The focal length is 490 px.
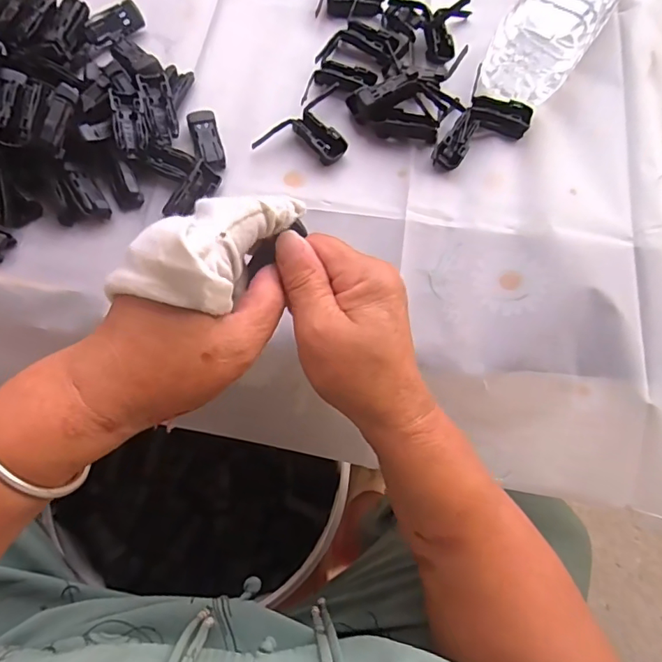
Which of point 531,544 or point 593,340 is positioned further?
point 593,340

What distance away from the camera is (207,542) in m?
0.446

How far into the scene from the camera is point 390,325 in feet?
0.767

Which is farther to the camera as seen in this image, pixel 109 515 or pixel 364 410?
pixel 109 515

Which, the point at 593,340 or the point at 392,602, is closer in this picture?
the point at 593,340

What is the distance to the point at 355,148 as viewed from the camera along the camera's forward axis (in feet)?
1.212

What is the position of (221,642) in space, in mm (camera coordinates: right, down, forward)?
(-68, 193, 302)

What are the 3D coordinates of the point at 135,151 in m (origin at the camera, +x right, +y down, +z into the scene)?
(-0.136, -0.125, 0.338)

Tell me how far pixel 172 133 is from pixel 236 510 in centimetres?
33.2

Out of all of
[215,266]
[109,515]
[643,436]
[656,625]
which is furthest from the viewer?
[656,625]

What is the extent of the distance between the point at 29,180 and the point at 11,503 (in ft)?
0.734

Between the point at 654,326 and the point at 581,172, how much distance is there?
0.126m

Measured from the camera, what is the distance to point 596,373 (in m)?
0.311

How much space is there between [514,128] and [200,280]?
292mm

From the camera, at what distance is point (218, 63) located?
1.280 ft

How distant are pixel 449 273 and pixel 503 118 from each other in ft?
0.442

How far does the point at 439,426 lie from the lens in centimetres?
25.0

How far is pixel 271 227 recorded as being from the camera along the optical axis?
0.237m

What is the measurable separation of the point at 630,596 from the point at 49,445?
0.846 metres

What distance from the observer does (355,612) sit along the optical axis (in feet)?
1.158

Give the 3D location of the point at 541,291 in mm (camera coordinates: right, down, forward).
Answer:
(140, -26, 324)

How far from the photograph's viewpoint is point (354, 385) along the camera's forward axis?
23.3 cm

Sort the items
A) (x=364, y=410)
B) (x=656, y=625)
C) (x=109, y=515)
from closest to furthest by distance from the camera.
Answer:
1. (x=364, y=410)
2. (x=109, y=515)
3. (x=656, y=625)
